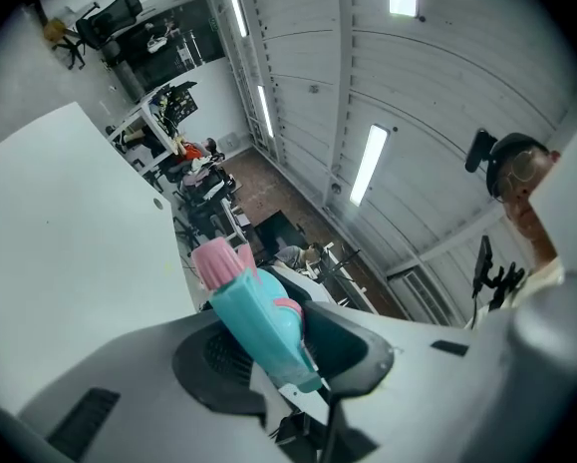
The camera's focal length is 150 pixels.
### Which object lies further away from the lens, the spot at pixel (333, 142) or the spot at pixel (386, 235)? Answer in a sentence.
For the spot at pixel (333, 142) versus the spot at pixel (386, 235), the deeper object is the spot at pixel (386, 235).

### what is distance of the spot at pixel (188, 238) to the camera
Answer in m. Answer in a sentence.
The scene depth at the spot at pixel (188, 238) is 2.06 m.

### From the camera, how far is the spot at pixel (186, 150) in m? Tell me briefly.
The depth of the spot at pixel (186, 150) is 1.58 m.

### Tell me how far it is between the spot at pixel (188, 238) and the spot at pixel (186, 150). Answer in m. Answer in a sentence.
The straight-line distance between the spot at pixel (188, 238) and the spot at pixel (186, 150) is 1.29 m.

### Estimate how far from the lens the spot at pixel (172, 280) is. Answer in m. Answer in a sentence.
The distance from the camera to the spot at pixel (172, 280) is 0.40 m.

### What's the camera's distance to the spot at pixel (274, 239) in m? Answer in a sentence.
The spot at pixel (274, 239) has a depth from the camera of 2.99 m.

### Check: the spot at pixel (187, 146) nearer than 0.7 m to camera? Write 1 for yes and 0 for no.
0

### I'm wondering how far the spot at pixel (333, 142) is from the spot at pixel (187, 146). Answer in m. Answer in a sentence.
Going straight from the spot at pixel (187, 146) to the spot at pixel (333, 142) covers 2.09 m.

